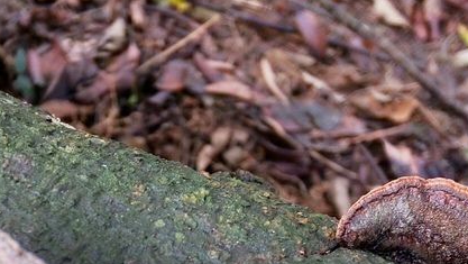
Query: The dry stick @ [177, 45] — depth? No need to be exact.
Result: From the look of it, the dry stick @ [177, 45] is 59 cm from the camera.
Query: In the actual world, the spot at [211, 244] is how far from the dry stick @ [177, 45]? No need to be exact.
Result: Measured in 3D, the distance from the spot at [211, 244] to the dry stick @ [177, 45] is 28 cm.
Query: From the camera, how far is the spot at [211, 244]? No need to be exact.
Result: In this image, the depth of the spot at [211, 244] is roughly 33 cm.
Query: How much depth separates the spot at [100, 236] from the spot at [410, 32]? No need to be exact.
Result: The depth offset of the spot at [410, 32] relative to the spot at [100, 236] is 30 cm.
